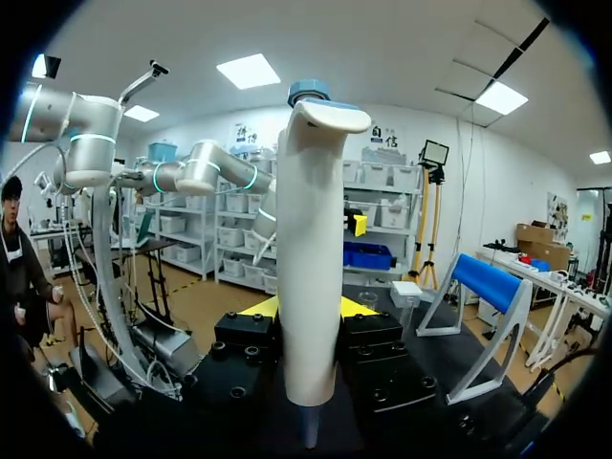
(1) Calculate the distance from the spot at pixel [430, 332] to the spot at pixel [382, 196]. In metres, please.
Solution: 2.01
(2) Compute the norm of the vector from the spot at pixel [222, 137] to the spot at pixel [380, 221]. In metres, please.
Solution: 2.71
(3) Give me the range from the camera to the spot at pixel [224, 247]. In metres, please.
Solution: 2.35
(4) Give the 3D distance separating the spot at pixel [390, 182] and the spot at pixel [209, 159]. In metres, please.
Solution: 1.84
